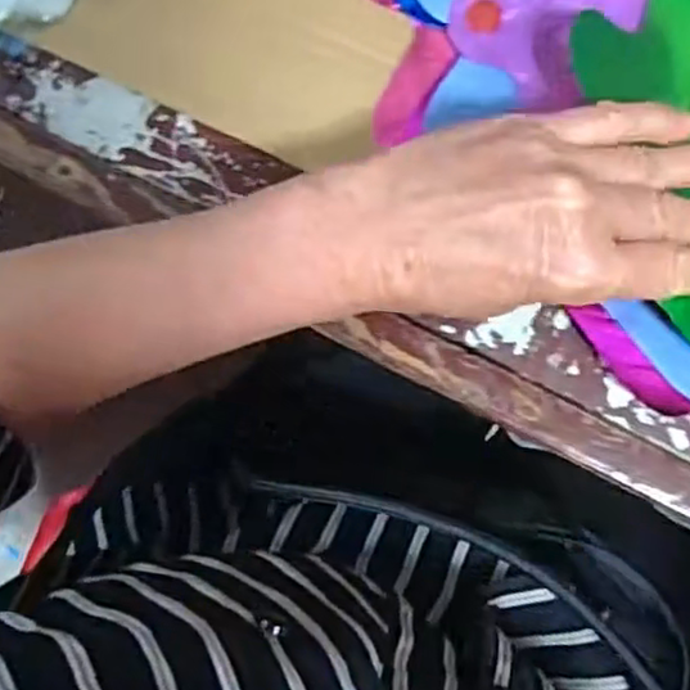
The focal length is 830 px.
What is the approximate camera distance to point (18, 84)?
1.205ft

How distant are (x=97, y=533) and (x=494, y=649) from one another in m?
0.24

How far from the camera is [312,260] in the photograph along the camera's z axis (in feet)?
0.98

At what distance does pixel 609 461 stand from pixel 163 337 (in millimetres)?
185

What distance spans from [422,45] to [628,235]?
0.13 metres

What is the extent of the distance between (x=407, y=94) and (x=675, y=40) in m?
0.11

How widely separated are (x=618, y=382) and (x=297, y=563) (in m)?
0.16

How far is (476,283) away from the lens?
11.56 inches

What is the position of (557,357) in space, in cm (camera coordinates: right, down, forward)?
(8.9, 0.3, 36.6)

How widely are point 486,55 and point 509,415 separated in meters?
0.15

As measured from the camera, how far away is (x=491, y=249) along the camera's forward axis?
0.29 metres

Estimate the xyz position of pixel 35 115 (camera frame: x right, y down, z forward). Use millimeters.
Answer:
(-144, -107, 366)

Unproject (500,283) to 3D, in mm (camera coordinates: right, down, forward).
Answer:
(53, -23, 291)

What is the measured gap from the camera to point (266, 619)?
232 millimetres

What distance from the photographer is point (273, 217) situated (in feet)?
0.98

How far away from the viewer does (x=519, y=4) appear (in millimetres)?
357

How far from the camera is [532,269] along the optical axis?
0.939ft

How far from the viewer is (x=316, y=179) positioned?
0.30 metres
